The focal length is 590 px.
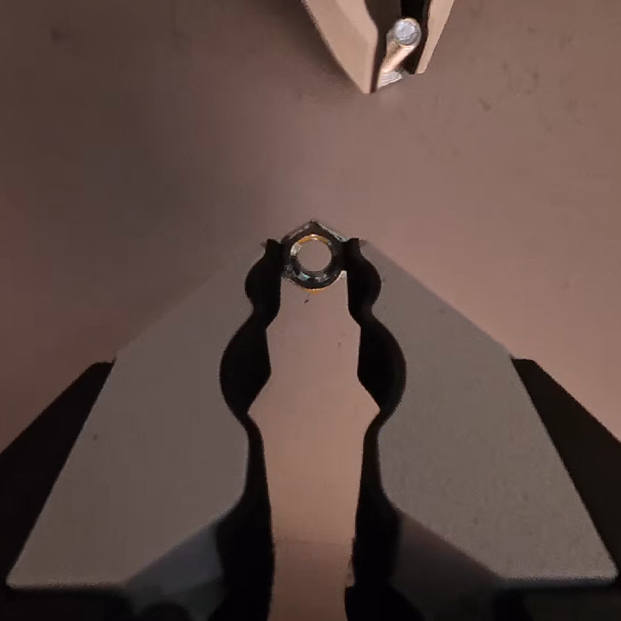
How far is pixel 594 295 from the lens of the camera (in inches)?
9.13

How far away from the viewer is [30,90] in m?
0.195

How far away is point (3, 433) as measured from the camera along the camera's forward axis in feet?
0.704

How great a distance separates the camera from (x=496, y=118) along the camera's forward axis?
215 mm

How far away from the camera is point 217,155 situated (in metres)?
0.206

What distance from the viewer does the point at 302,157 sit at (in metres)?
0.209

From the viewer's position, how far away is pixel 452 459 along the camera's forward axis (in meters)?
0.078

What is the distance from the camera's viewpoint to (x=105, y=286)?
0.210 meters

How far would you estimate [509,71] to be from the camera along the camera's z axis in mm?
212

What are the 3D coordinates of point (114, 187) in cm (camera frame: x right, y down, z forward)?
(-6.8, -4.3, 20.4)
